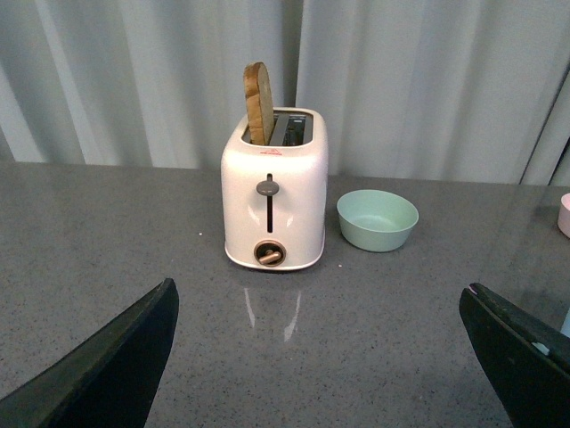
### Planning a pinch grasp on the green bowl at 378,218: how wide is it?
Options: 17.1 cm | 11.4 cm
11.4 cm

